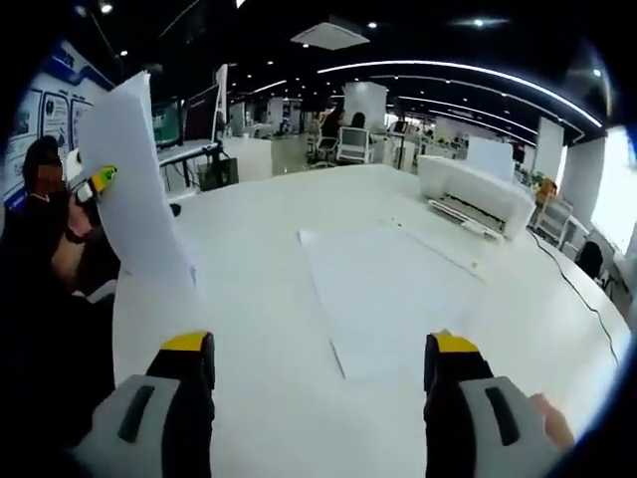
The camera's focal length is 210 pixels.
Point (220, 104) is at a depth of 256.2cm.
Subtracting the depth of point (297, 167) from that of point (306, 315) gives -384.8cm.
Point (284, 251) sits 36.1cm from the camera.
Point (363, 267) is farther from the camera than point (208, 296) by 7.4cm.
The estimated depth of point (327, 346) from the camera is 21.4cm.
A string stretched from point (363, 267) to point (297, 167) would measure 410.7cm.
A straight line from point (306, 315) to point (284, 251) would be 14.1cm long.
